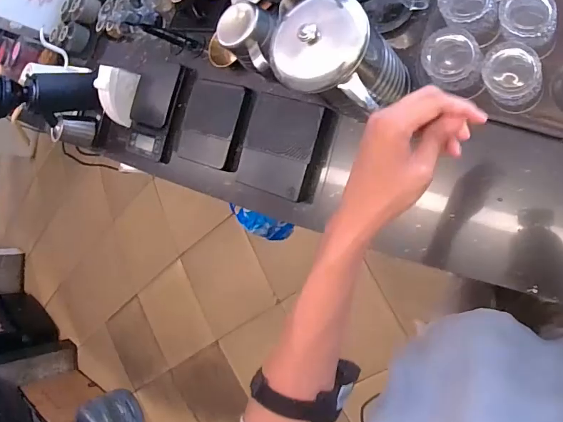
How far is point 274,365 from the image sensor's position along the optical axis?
1.221 feet

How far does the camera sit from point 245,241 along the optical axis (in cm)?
189.3

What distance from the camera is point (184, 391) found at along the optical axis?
222.7cm

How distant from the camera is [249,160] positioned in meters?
0.745

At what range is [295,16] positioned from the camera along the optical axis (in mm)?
473

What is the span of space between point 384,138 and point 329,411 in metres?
0.256

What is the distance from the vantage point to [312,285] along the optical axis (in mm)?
362

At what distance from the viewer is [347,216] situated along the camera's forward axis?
1.145 feet

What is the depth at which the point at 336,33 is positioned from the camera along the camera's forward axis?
446 millimetres

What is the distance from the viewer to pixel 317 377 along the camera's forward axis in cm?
36.8

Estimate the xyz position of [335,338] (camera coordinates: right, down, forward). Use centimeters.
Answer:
(4.4, 11.2, 38.3)

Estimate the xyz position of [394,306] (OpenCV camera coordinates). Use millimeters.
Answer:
(384, 334, 1477)

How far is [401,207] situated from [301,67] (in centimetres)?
21.7

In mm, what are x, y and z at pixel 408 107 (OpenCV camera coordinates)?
(96, -81, 327)
